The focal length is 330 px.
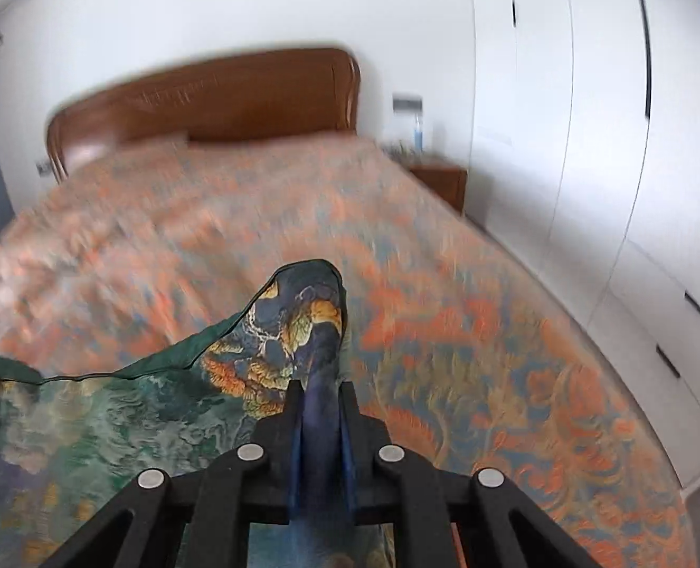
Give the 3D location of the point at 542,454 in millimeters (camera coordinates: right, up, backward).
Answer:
(177, -146, -224)

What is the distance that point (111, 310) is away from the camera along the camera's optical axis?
379 mm

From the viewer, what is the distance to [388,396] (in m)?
0.289

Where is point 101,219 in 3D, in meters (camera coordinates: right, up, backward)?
(-0.691, 0.195, -0.707)

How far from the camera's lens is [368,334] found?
35.7cm

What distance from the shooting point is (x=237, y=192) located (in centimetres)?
81.5

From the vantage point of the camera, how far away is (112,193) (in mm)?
926

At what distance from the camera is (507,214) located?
67.62 inches

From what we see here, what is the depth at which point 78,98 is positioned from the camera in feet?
3.745

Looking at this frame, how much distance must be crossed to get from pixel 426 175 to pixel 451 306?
1.310 meters

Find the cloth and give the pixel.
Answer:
(35, 439)

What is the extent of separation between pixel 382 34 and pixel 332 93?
0.522 m

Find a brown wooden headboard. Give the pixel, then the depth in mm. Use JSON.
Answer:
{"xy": [219, 96], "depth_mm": 1356}

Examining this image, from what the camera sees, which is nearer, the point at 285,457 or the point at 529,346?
the point at 285,457

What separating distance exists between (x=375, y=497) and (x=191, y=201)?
34.70 inches

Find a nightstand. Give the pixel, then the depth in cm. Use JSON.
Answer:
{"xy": [438, 181], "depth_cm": 157.3}

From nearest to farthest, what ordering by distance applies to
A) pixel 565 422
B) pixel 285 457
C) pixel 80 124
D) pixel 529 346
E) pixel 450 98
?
pixel 285 457 < pixel 565 422 < pixel 529 346 < pixel 80 124 < pixel 450 98

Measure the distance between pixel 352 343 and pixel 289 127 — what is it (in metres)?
1.507

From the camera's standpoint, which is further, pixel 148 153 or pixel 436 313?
pixel 148 153

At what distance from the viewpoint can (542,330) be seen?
0.346m
